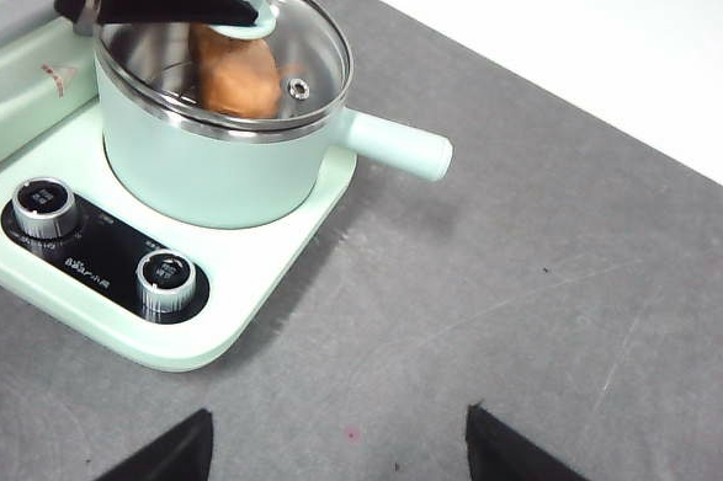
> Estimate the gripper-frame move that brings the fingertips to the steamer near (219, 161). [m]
0.070 left; 0.027 up; 0.226 forward
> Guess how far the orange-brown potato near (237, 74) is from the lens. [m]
0.344
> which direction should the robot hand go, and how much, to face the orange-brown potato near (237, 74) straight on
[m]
0.063 left; 0.074 up
